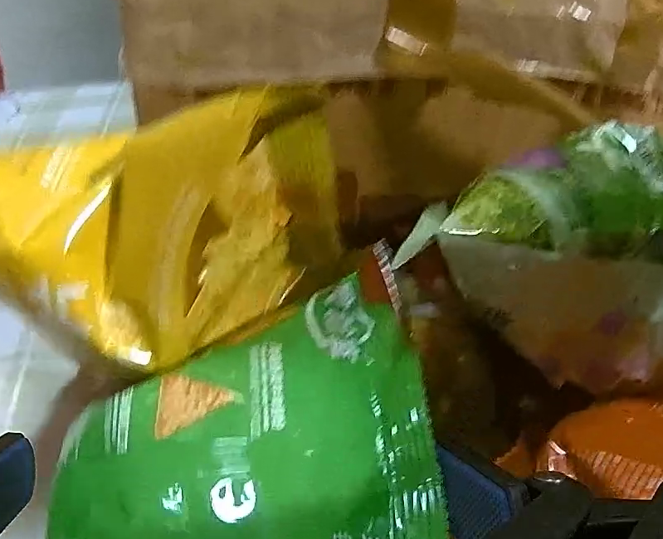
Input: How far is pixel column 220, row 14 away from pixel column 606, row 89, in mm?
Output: ~189mm
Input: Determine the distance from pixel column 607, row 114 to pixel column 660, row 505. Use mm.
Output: ~252mm
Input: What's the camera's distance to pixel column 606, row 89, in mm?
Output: ~281mm
